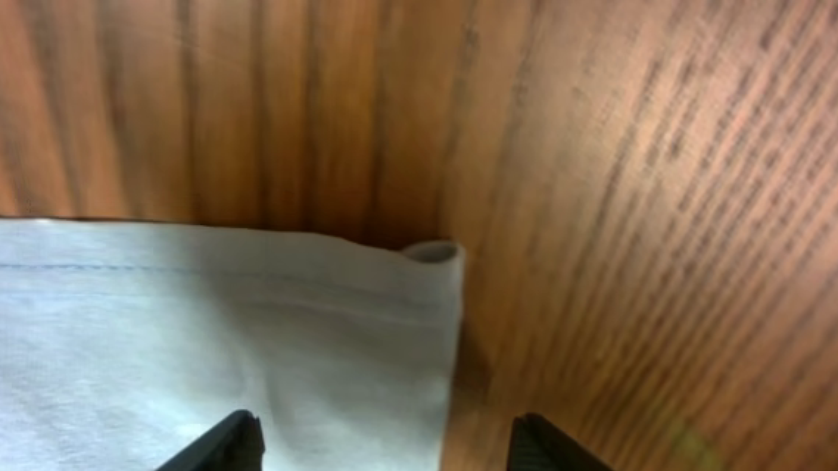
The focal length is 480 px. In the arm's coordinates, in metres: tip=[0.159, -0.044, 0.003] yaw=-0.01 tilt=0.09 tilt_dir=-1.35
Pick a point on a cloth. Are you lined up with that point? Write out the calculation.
Cloth: pixel (112, 330)
Going straight down, the gripper lands at: (382, 388)
Offset right in the picture ≈ -0.057 m
Offset up in the picture ≈ 0.015 m
Picture right, in the arm's axes = (cos(yaw), sin(yaw)) = (cos(-0.01), sin(-0.01)) = (1.000, -0.010)
Picture up, in the arm's axes = (-sin(yaw), cos(yaw)) = (0.010, 1.000)
Move = offset right × picture right + offset up × picture up = -0.057 × (1.000, -0.010) + 0.015 × (0.010, 1.000) = (-0.057, 0.016) m
New position = tip + move = (0.159, -0.044) + (-0.057, 0.016) = (0.102, -0.028) m
Length of the move = √((-0.057)² + 0.016²) = 0.059 m
Lined up (within 0.02 m)? 0.059 ≥ 0.02, so no
